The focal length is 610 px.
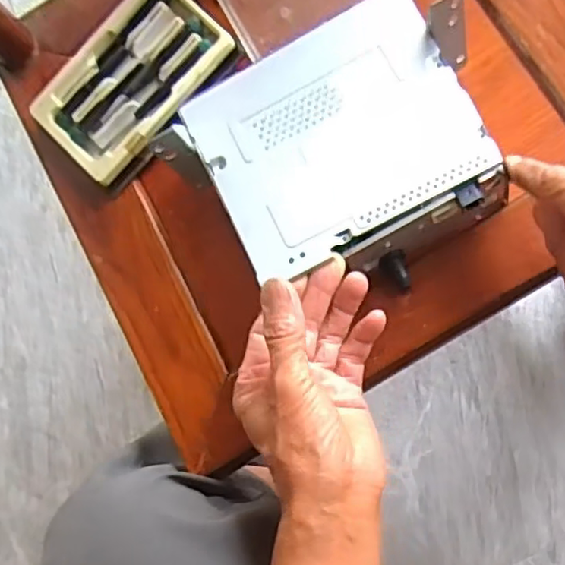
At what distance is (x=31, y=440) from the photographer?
0.993 m

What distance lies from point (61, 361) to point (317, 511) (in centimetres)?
77.2

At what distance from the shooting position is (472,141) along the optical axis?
15.72 inches

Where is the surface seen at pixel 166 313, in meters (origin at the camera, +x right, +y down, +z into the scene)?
(-0.081, 0.028, 0.492)

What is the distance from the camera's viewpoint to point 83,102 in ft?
1.805

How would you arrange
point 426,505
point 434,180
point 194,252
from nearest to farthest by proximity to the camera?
1. point 434,180
2. point 194,252
3. point 426,505

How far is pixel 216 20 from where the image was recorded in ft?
1.750

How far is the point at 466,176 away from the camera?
1.294 feet

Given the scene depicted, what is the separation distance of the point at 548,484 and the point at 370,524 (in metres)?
0.511

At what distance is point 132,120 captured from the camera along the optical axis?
531mm

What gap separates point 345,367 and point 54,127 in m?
0.304

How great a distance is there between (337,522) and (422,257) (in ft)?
0.681

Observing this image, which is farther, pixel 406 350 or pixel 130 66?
pixel 130 66

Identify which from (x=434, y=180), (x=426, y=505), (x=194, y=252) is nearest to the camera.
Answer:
(x=434, y=180)

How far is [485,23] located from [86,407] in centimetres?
77.1

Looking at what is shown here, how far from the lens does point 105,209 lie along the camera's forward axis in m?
0.533

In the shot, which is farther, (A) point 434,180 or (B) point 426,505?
(B) point 426,505

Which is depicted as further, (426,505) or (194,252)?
(426,505)

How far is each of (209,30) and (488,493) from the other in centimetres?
61.0

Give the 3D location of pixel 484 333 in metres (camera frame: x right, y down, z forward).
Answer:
(0.282, 0.071, 0.813)

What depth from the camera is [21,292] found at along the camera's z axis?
1.064m

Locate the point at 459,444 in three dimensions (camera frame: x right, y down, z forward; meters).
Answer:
(0.243, 0.222, 0.782)

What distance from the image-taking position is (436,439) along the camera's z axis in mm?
795
